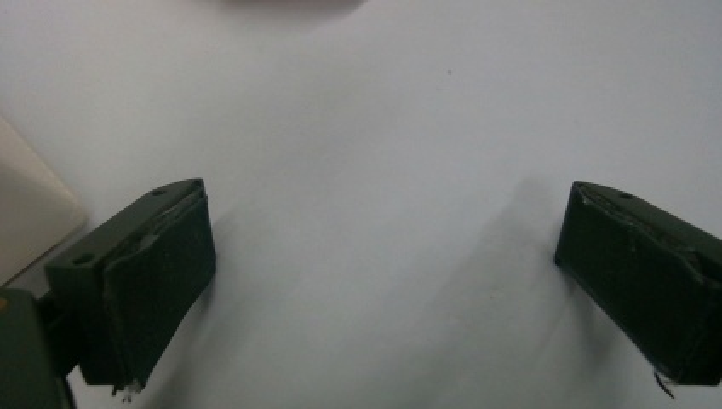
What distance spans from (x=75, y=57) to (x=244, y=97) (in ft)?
0.200

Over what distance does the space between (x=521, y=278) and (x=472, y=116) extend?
0.053m

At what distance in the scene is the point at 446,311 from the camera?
3.68 inches

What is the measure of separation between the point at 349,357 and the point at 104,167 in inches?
3.46

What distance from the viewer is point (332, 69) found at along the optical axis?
125 mm

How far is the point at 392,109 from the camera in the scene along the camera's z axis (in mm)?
119

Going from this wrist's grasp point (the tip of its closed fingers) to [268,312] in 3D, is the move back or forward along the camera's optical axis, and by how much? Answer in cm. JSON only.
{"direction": "back", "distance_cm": 2.2}

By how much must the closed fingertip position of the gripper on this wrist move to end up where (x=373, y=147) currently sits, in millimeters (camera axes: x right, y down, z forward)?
(-6, -25, -1)

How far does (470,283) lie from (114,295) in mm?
78

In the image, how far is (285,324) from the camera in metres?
0.091

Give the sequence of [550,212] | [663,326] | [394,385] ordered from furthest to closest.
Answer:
1. [550,212]
2. [394,385]
3. [663,326]

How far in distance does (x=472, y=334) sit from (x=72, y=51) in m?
0.155

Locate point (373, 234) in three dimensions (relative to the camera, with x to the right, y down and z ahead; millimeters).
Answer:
(3, 8, 101)

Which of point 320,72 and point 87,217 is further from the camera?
point 320,72

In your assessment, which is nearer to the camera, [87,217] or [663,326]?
[663,326]

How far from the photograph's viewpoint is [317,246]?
99mm

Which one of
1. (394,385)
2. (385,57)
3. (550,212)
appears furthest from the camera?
(385,57)

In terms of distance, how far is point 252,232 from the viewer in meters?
0.100

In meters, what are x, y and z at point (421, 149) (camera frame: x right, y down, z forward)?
(0.018, -0.017, 0.113)

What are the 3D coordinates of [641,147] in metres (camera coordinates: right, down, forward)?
(0.089, -0.018, 0.116)

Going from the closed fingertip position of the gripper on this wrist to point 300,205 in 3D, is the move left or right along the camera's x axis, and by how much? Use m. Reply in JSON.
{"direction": "left", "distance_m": 0.027}

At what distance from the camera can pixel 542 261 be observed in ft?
0.327

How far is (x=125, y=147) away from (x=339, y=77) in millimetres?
70

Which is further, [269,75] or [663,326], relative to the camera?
[269,75]

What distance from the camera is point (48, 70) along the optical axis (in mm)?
121

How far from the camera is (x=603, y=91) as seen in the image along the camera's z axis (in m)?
0.126

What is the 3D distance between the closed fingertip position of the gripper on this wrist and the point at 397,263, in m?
0.017
